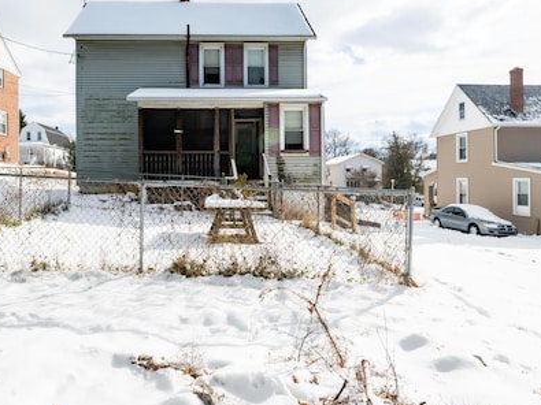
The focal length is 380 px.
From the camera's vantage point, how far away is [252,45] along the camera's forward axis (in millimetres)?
15411

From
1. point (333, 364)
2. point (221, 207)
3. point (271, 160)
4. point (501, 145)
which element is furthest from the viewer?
point (501, 145)

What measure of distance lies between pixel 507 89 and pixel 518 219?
322 inches

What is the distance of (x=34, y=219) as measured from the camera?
7.99 metres

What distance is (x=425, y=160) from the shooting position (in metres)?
58.2

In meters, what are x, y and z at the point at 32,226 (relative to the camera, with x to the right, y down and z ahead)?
(-4.94, 0.50, 7.24)

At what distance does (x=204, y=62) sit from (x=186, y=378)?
14517mm

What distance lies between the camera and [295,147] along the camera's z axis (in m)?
14.6

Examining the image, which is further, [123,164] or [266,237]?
[123,164]

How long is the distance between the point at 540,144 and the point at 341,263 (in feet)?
70.7

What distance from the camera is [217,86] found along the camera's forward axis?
15150mm

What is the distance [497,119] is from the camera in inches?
866

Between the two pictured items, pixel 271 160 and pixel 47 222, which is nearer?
pixel 47 222

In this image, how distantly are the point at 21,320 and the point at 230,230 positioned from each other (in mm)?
5281

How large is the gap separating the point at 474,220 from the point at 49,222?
62.0 feet

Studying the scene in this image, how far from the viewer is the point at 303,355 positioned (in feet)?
10.8

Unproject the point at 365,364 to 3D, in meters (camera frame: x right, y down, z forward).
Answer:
(0.70, 1.24, 3.17)

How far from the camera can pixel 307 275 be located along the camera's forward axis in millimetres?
5391

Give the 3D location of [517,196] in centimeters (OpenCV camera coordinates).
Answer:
(1278, -47, 2182)

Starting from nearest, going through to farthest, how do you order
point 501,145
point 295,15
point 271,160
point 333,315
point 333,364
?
point 333,364 < point 333,315 < point 271,160 < point 295,15 < point 501,145

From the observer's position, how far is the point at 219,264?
17.6ft

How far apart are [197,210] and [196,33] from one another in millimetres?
8220

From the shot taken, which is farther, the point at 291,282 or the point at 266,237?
the point at 266,237
